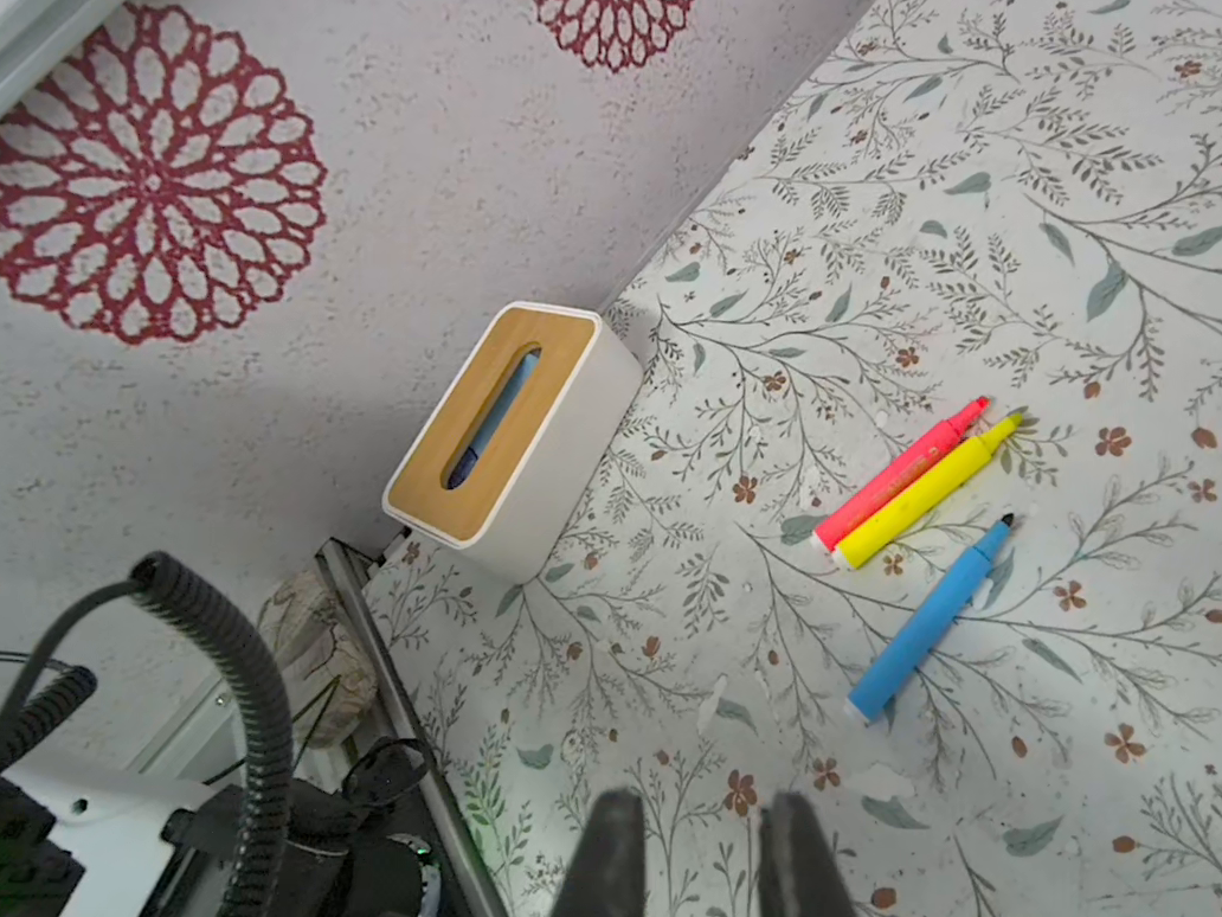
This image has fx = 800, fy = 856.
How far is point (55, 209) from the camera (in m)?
0.49
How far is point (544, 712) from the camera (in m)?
0.48
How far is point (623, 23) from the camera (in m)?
0.66
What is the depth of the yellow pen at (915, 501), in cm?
41.6
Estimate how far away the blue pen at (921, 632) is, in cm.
37.6
